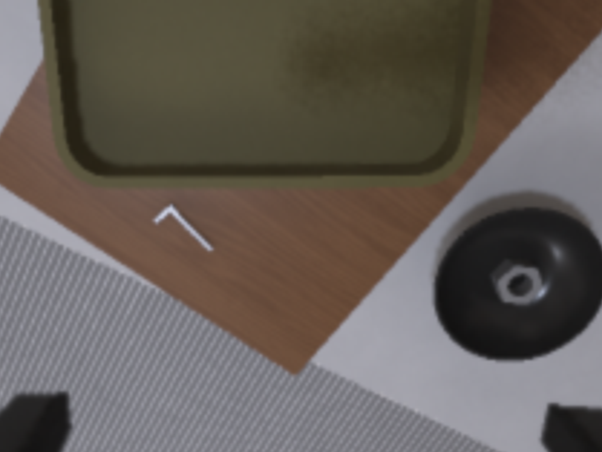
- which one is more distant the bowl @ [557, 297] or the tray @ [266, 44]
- the bowl
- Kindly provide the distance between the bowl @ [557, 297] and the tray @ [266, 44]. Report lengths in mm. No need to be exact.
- Just about 253 mm.
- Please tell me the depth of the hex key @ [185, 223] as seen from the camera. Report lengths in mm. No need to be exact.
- It's about 416 mm away.
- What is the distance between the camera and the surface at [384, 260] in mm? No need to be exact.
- Close to 438 mm.
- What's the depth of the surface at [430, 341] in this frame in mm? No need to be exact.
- The depth is 463 mm.
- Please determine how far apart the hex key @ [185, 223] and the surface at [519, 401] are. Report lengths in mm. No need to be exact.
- I get 276 mm.
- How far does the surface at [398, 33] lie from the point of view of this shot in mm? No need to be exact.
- I'd say 385 mm.
